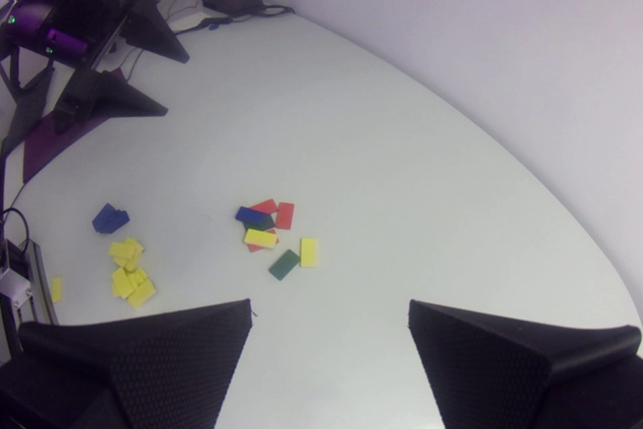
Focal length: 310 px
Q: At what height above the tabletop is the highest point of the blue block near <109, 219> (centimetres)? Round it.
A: ~3 centimeters
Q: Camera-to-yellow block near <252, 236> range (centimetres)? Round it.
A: ~41 centimeters
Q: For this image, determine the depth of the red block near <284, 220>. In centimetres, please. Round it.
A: ~44 centimeters
